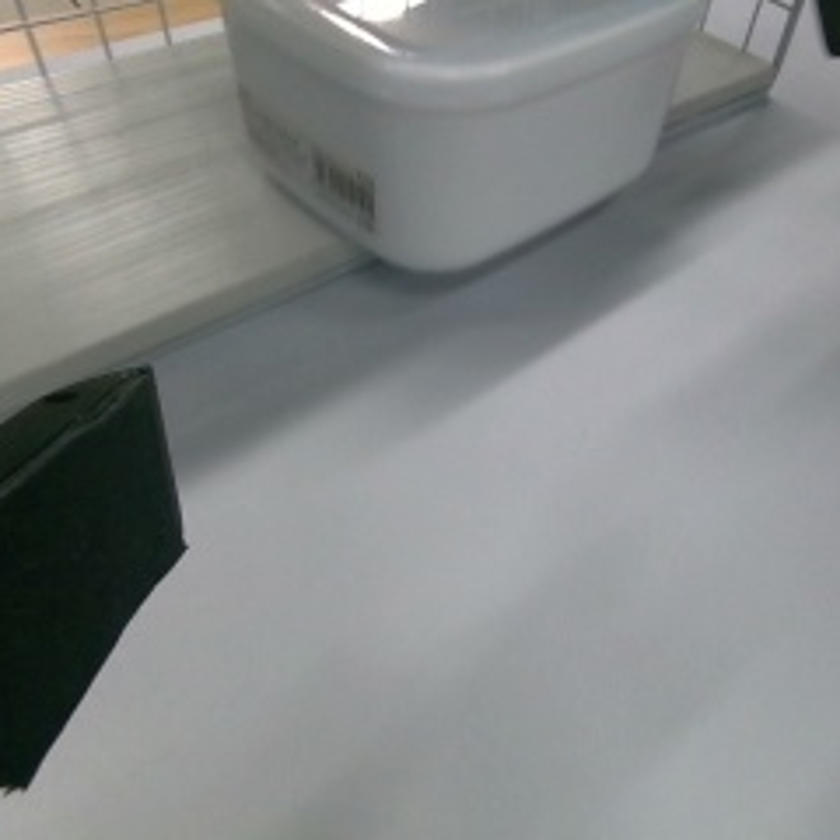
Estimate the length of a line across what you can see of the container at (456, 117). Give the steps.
Real size ≈ 12.8 cm
Edge pixels: (250, 134), (656, 134)
Size in the image = 656 - 250 = 406 px
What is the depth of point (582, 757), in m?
0.153
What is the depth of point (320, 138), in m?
0.210
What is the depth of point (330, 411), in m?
0.208
